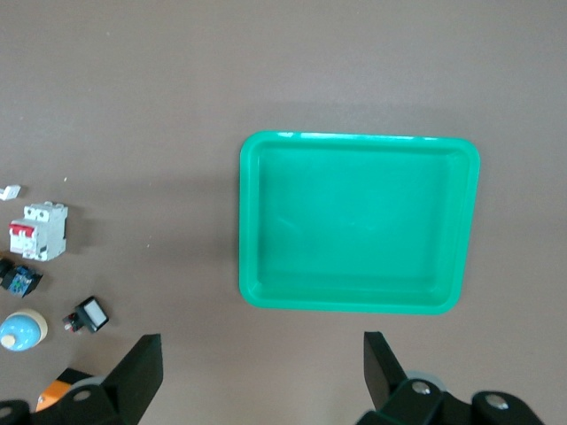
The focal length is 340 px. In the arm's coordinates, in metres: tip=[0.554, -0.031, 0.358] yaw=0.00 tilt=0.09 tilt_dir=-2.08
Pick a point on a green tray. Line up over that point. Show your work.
Green tray: pixel (355, 220)
Spot straight below the gripper: (287, 206)
Offset right in the image ~ 0.103 m
Offset up in the image ~ -0.023 m
Image right, in the arm's axes = (cos(yaw), sin(yaw)) = (cos(0.00), sin(0.00)) = (1.000, 0.000)
Image up, in the arm's axes = (-sin(yaw), cos(yaw)) = (0.000, 1.000)
Move = offset right * image right + offset up * image up = 0.103 * (1.000, 0.000) + (-0.023) * (0.000, 1.000) = (0.103, -0.023) m
Target = tip + move = (0.554, -0.031) + (0.103, -0.023) = (0.657, -0.054) m
Length of the move = sqrt(0.103**2 + (-0.023)**2) = 0.106 m
Lined up already (within 0.02 m)? 0.106 >= 0.02, so no
